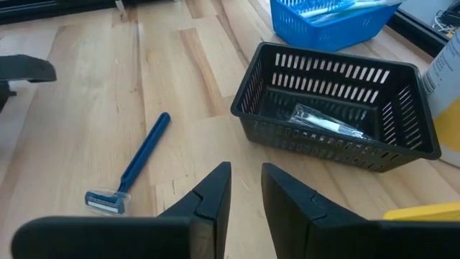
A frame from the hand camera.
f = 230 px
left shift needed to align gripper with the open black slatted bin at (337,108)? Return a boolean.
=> false
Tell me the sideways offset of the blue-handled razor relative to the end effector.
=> Just about 10.0 cm to the left.
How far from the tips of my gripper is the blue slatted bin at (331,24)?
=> I estimate 25.4 cm.
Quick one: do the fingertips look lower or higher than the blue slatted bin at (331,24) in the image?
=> In the image, the fingertips appear lower than the blue slatted bin at (331,24).
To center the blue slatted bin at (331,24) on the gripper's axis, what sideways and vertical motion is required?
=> Move the gripper 11.4 cm to the right and 7.8 cm up.
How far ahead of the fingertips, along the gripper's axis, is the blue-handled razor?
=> Roughly 9.9 cm.
